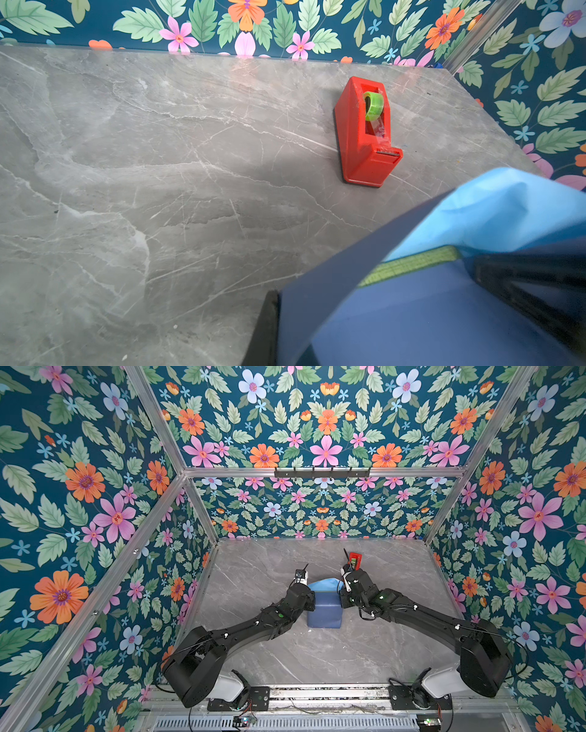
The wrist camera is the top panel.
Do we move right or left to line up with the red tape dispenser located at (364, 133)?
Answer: Right.
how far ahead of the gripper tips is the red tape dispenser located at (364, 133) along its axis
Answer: 221 millimetres.
